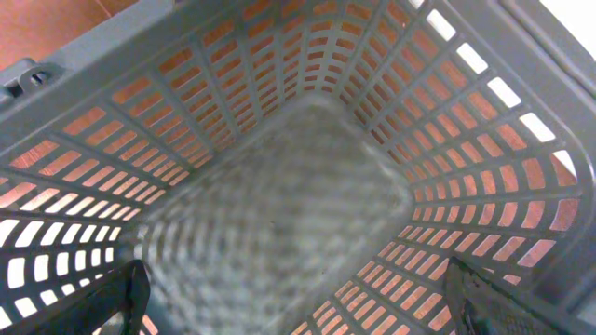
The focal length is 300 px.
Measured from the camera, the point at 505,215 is 26 cm away.
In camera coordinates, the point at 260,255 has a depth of 39 cm.
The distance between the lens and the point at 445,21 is 23 cm.
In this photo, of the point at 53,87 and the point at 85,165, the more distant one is the point at 85,165.
